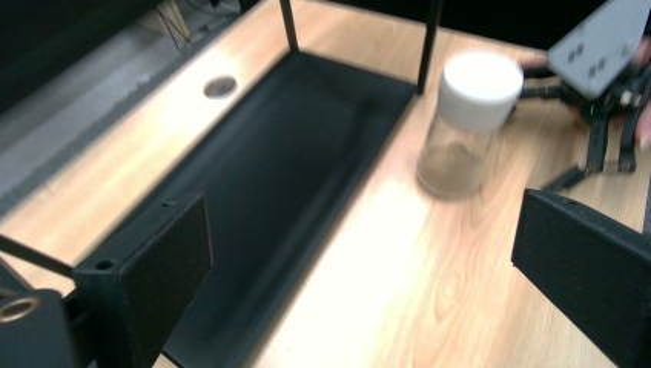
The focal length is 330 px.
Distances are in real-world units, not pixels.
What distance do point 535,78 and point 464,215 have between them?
16.9 centimetres

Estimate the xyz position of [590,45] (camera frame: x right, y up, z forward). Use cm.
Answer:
(23.2, 12.2, 29.0)

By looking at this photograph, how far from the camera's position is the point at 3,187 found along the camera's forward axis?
4.128 feet

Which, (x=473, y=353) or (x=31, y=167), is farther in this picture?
(x=31, y=167)

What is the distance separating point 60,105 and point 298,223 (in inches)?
67.39

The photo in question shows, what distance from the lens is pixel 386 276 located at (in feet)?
0.91

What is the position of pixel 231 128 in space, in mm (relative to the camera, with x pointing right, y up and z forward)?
(-110, 65, 385)

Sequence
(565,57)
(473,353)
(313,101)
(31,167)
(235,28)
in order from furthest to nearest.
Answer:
(31,167)
(235,28)
(313,101)
(565,57)
(473,353)

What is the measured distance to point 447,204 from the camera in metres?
0.31

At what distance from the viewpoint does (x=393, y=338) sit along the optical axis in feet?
0.81

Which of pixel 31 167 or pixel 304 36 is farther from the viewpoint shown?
pixel 31 167

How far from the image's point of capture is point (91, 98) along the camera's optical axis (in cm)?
150.1

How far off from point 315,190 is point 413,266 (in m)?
0.12

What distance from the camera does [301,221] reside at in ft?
1.02

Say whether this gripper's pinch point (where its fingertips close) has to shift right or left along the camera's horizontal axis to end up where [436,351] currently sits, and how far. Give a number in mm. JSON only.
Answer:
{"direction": "right", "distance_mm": 71}

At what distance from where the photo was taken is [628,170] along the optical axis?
30.6 cm

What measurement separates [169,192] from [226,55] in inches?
9.04

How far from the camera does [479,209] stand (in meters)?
0.31

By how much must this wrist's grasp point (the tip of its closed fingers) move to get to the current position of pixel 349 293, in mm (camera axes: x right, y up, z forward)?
(9, -81, 157)

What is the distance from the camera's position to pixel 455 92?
24.0 cm

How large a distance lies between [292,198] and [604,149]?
0.29 m

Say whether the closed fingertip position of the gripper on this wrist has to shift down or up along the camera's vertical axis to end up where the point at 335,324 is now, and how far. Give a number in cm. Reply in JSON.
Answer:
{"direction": "down", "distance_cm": 10.1}

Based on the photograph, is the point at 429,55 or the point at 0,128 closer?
the point at 429,55

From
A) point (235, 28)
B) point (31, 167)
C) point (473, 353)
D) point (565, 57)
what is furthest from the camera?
point (31, 167)

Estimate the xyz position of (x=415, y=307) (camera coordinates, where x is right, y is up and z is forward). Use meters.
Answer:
(0.070, -0.096, 0.260)

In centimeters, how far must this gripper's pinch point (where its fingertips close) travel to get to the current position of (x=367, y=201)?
21.0

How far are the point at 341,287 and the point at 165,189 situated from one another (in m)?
0.21
